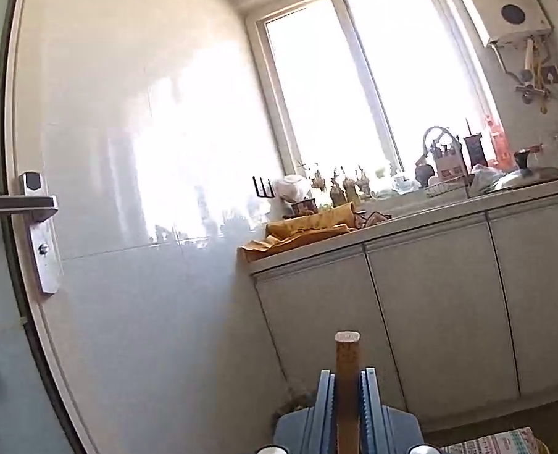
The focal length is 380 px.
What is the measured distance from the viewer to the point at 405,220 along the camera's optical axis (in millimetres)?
1143

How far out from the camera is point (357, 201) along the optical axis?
178.9 centimetres

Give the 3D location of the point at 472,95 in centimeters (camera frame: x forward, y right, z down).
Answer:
(166.3, 92.9, -70.2)

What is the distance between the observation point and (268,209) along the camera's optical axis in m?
1.692

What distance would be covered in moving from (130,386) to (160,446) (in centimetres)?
14.5

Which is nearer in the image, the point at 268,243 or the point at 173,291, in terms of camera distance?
the point at 173,291

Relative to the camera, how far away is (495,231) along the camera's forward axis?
3.445 ft

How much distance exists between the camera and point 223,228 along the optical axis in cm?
126.1

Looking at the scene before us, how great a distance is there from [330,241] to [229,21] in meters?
1.412

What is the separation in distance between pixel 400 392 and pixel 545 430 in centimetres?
53.5

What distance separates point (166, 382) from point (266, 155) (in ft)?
4.159

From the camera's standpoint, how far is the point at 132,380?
694 mm

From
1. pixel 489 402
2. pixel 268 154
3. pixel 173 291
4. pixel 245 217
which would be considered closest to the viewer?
pixel 173 291

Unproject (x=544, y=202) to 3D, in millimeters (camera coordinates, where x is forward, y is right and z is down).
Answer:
(986, 821, -110)

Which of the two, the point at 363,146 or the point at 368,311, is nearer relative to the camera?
the point at 368,311

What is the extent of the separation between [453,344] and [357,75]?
4.740 feet

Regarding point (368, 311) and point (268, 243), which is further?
point (268, 243)

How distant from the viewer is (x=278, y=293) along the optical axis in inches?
51.62

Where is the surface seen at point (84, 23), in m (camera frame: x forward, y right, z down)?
(0.808, -0.531, -0.549)

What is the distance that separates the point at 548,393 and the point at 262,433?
1.004m

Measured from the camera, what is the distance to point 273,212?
171.2 centimetres

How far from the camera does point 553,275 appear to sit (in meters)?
0.976

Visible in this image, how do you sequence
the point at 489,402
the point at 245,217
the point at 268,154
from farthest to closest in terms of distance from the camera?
the point at 268,154, the point at 245,217, the point at 489,402
